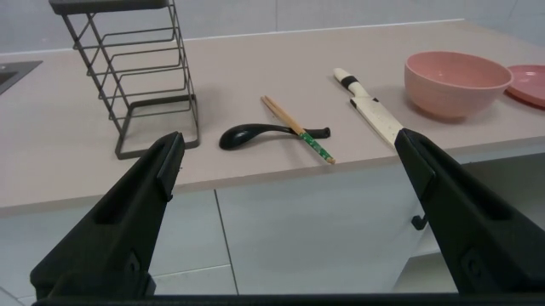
> Estimate how far the surface at [123, 67] lies from the surface at [135, 120] in the physical scene. Answer in a sentence.
My estimate is 27.1 cm.
> Camera distance of the surface at [362, 177]? Tell me briefly.
Estimated at 41.3 cm.
> Camera-to-surface at [136, 249] range? Answer in a sentence.
Its depth is about 8.2 cm.
> Depth reading at the surface at [446, 163]? Answer in a sentence.
That's 9.9 cm.
> Measure the straight-line distance from the surface at [134, 13] to the surface at [446, 163]. Tell me briefly.
Just about 87.6 cm.
> So how far is the surface at [40, 286] from the surface at [136, 249]? Tell me briefly.
Close to 2.3 cm.
